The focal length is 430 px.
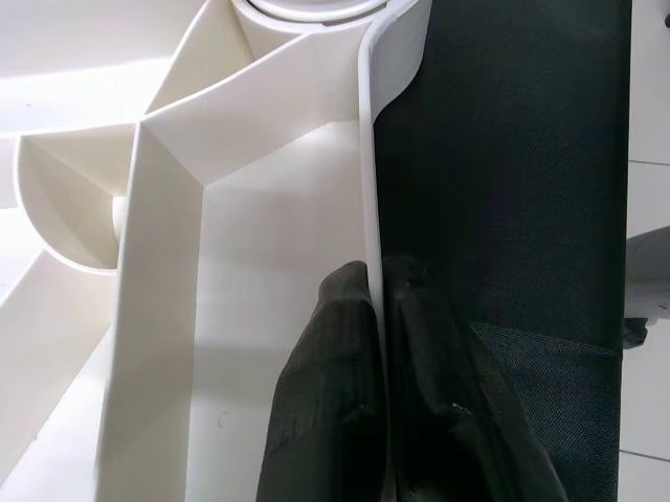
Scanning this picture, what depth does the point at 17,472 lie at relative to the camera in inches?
4.93

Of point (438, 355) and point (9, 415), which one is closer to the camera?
point (438, 355)

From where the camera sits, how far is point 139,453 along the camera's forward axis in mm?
100

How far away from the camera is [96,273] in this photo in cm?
11.3

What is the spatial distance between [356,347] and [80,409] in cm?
9.2

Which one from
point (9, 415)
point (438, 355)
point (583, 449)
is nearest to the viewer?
point (438, 355)

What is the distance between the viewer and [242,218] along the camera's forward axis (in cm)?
13.4

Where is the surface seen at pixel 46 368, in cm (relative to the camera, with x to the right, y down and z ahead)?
(-7.6, 3.0, 10.9)

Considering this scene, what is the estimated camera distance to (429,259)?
109mm

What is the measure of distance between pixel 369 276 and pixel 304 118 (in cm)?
5.6

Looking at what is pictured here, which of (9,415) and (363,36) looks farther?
(9,415)

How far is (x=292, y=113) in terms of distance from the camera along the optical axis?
0.362ft

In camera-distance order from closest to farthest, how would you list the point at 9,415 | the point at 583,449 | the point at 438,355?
the point at 438,355
the point at 583,449
the point at 9,415

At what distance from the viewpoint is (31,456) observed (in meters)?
0.121

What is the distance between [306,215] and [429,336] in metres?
0.072

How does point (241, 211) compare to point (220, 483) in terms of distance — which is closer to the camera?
point (220, 483)

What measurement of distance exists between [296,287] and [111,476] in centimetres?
6.0

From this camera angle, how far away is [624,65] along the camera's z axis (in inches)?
4.72

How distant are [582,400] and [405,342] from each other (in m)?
0.058

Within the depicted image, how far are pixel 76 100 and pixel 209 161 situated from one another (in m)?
0.078

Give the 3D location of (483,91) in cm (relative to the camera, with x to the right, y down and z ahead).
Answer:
(4.2, -4.6, 12.2)

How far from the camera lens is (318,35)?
3.67 inches

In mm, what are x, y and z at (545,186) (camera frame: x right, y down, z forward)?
(54, -17, 111)
